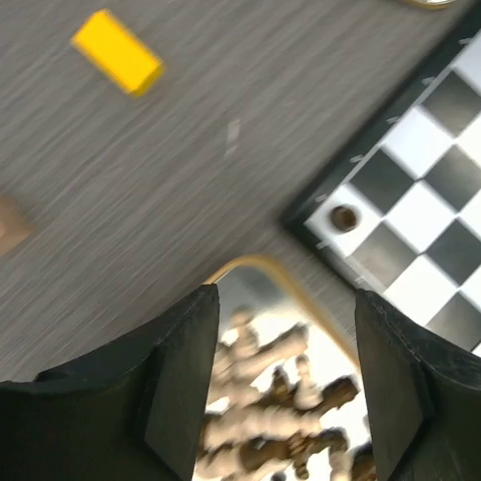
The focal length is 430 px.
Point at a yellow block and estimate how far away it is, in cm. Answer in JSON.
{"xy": [105, 40], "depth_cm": 26.6}
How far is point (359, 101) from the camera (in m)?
0.276
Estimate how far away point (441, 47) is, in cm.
26.1
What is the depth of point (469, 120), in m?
0.259
